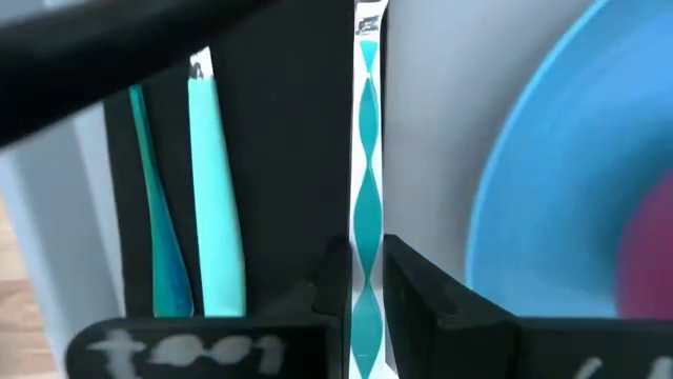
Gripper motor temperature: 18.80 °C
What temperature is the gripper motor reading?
The gripper motor is reading 18.80 °C.
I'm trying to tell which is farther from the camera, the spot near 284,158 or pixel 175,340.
spot near 284,158
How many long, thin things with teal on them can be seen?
Three
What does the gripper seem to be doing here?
Picking up or placing a utensil
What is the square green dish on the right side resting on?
It's round and blue, not square and green; it's on a grey surface
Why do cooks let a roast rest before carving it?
So it keeps more of its juices
